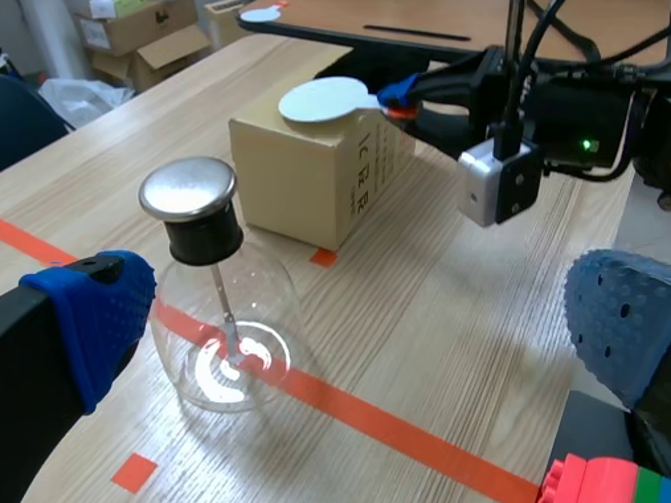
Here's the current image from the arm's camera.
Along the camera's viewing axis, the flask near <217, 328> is twenty-nine centimetres out.
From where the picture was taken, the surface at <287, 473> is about thirty centimetres away.
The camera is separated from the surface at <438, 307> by thirty-nine centimetres.
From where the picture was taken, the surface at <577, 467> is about twenty-six centimetres away.
